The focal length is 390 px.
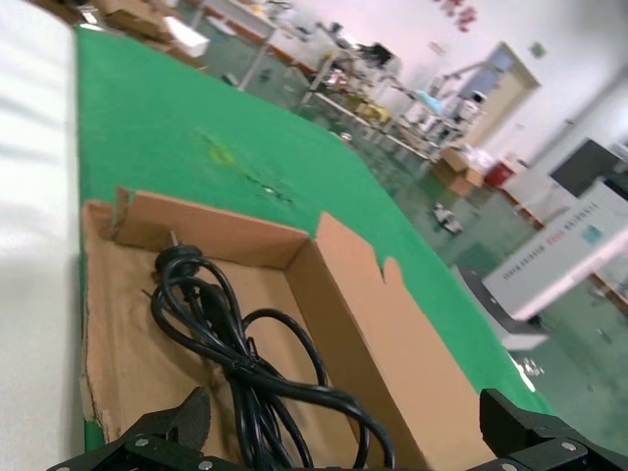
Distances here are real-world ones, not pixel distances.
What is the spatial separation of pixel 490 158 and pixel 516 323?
4.53 m

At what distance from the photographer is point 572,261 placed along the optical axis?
2042mm

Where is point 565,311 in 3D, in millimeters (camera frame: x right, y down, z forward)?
(2702, 798, 4123)

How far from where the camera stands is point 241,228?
1.158 feet

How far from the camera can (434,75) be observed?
5.79m

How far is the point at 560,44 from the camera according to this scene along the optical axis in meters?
5.77

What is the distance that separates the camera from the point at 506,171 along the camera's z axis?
6735mm

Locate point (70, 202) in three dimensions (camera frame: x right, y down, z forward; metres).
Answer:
(-0.208, -0.030, 0.322)

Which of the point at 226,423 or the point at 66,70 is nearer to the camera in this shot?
the point at 226,423

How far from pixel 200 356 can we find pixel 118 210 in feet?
0.41

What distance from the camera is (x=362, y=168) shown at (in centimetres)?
86.4

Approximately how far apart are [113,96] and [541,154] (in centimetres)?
760.1

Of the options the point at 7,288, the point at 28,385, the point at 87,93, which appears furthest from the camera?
the point at 87,93

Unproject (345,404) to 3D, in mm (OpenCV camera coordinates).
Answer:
(18, 99, 227)

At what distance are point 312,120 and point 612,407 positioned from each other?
12.045ft

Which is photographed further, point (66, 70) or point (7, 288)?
point (66, 70)

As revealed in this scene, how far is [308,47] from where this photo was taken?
5.08m

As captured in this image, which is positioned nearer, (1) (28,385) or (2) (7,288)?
(1) (28,385)

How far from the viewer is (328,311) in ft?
1.19

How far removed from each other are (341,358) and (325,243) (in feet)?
0.40

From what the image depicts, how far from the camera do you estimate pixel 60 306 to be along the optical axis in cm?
25.3

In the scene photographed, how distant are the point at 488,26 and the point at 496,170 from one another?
7.503 ft

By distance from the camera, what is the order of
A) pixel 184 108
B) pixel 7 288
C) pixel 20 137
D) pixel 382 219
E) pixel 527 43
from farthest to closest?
pixel 527 43 > pixel 382 219 > pixel 184 108 > pixel 20 137 > pixel 7 288
